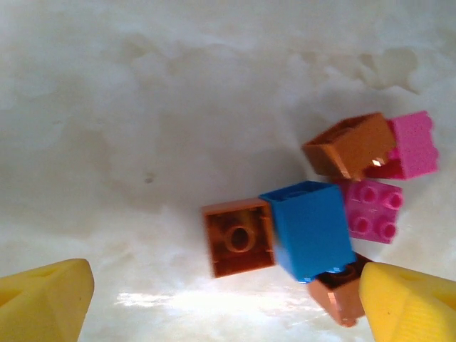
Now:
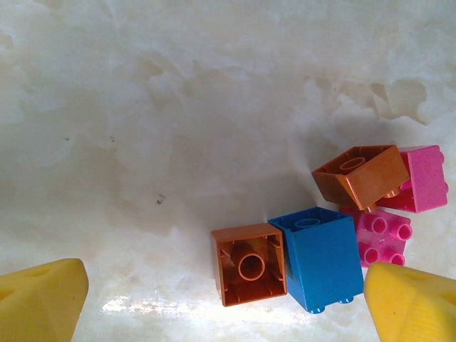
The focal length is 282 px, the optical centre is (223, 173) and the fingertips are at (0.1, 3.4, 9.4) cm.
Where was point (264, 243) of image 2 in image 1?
[252, 216]
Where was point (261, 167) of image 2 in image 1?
[250, 143]
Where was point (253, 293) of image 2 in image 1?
[243, 265]
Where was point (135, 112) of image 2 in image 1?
[121, 94]
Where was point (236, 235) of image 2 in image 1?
[223, 208]
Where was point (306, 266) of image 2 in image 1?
[293, 236]
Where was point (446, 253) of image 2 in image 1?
[445, 225]
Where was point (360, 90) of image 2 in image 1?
[348, 62]
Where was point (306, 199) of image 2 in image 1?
[296, 174]
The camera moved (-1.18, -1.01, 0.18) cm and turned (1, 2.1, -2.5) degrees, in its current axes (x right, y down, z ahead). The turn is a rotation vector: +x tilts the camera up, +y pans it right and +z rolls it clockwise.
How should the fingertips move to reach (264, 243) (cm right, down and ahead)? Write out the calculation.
Match in image 1: (252, 216)
Lens distortion: small
Without the rotation = (252, 216) rotated by (-1, -2.1, 2.5) degrees = (240, 222)
Parallax in x = 240 - 264 = -24 px
Pixels from centre = 240 - 223 = 17 px
Depth = (focal length * move right - pixels from centre * move ahead) / parallax = (282 * (-1.18) - 17 * 0.18) / (-24) = (-332.76 - 3.06) / (-24) = -335.82 / (-24) = 14.0 cm
Right of the camera = (x - centre x) * depth / focal length = (264 - 223) * 14.0 / 282 = 2.0 cm
Down from the camera = (y - centre y) * depth / focal length = (243 - 173) * 14.0 / 282 = 3.5 cm
From the fingertips = (right, down, depth) - fingertips = (2.0, 3.5, 14.0) - (0.1, 3.4, 9.4) = (1.9, 0.1, 4.6) cm
Between the fingers? no
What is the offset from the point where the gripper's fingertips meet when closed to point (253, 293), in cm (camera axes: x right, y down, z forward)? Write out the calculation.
Match in image 1: (243, 265)
Lens distortion: small
Without the rotation = (243, 265) rotated by (-1, -2.1, 2.5) degrees = (229, 271)
Parallax in x = 229 - 253 = -24 px
Pixels from centre = 229 - 223 = 6 px
Depth = (focal length * move right - pixels from centre * move ahead) / parallax = (282 * (-1.18) - 6 * 0.18) / (-24) = (-332.76 - 1.08) / (-24) = -333.84 / (-24) = 13.9 cm
Right of the camera = (x - centre x) * depth / focal length = (253 - 223) * 13.9 / 282 = 1.5 cm
Down from the camera = (y - centre y) * depth / focal length = (293 - 173) * 13.9 / 282 = 5.9 cm
From the fingertips = (right, down, depth) - fingertips = (1.5, 5.9, 13.9) - (0.1, 3.4, 9.4) = (1.4, 2.5, 4.5) cm
Between the fingers? no
